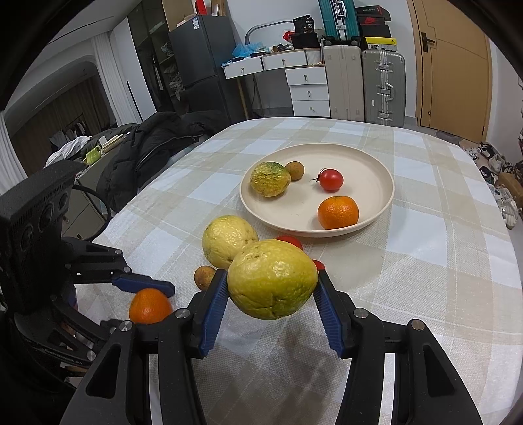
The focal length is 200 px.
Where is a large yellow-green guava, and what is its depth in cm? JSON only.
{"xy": [271, 279], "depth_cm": 9.8}
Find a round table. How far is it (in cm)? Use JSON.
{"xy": [441, 262], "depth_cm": 16.0}
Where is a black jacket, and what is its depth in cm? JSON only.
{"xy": [156, 144], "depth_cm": 68.6}
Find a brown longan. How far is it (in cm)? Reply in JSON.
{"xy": [294, 171], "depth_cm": 28.5}
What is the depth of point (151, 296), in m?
0.14
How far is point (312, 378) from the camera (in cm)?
12.1
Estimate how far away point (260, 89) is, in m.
2.13
